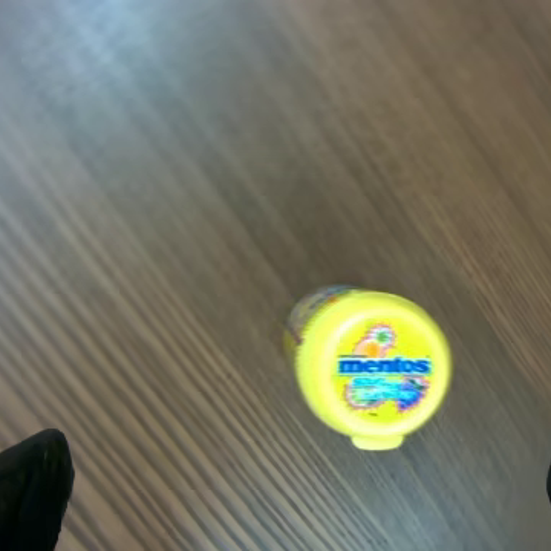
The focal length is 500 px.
Distance from the fingertips to the yellow cylindrical printed can at 365,342: 8.6 centimeters.
